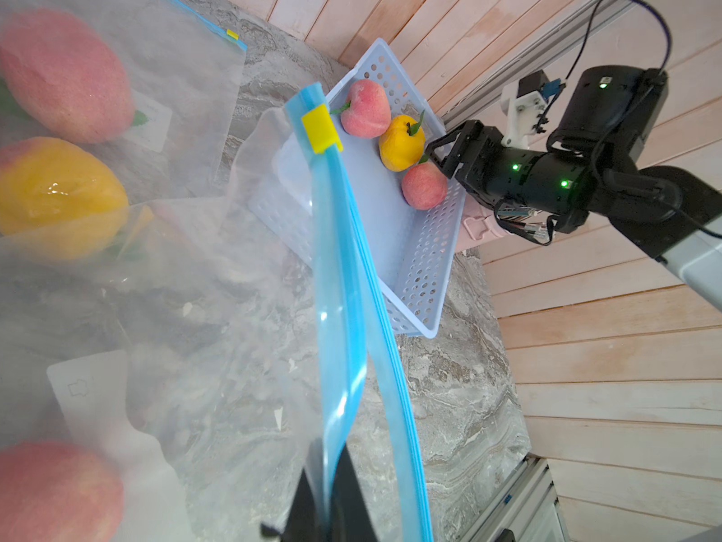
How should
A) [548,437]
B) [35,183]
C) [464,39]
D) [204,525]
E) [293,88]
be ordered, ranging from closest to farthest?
[35,183]
[204,525]
[293,88]
[464,39]
[548,437]

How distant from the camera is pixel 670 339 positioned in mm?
533

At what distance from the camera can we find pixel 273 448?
27.4cm

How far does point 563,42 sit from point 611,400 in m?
0.59

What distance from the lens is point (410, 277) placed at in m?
0.44

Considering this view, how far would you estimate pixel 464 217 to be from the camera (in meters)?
0.52

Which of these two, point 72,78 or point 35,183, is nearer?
point 35,183

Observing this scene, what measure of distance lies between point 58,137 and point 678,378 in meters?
0.81

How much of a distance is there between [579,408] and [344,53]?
2.370ft

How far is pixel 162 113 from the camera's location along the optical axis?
277mm

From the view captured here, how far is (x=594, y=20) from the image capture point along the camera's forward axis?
1.836 feet

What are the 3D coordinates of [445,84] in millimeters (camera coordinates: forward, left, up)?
(635, -161, 346)

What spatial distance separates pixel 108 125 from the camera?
8.14 inches

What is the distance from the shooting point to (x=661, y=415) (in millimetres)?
544

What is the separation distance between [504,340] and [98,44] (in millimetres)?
738

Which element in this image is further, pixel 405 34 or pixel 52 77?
pixel 405 34

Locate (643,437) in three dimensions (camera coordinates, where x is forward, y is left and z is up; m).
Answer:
(0.559, -0.466, -0.261)
